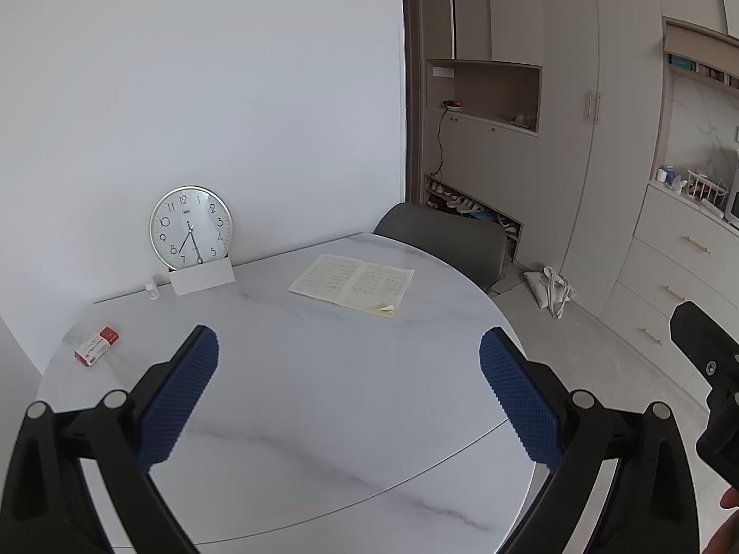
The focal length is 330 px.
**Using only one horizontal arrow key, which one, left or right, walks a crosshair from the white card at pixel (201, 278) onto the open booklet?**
right

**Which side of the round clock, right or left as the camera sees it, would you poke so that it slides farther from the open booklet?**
right

